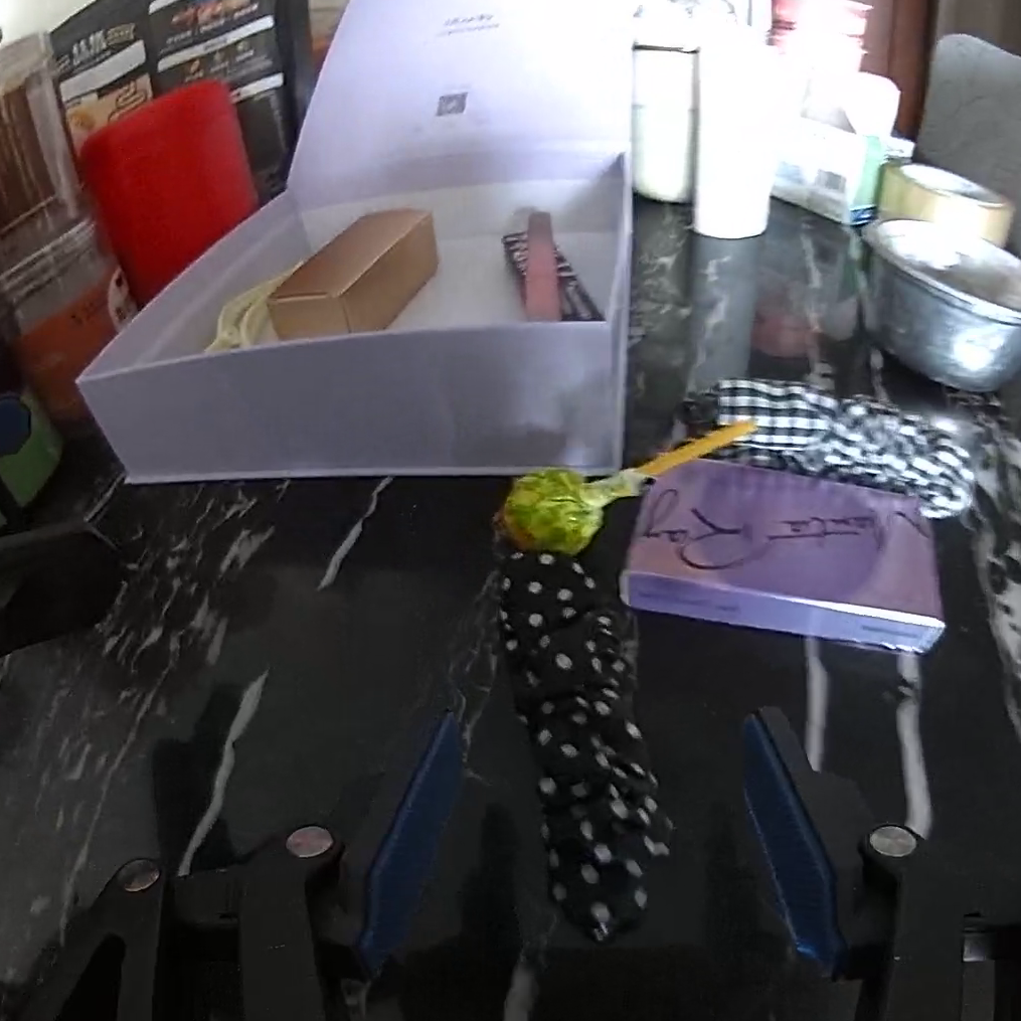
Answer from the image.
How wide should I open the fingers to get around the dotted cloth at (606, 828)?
0.024 meters.
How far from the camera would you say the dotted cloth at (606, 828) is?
0.113 meters.
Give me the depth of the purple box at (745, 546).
0.169 meters.
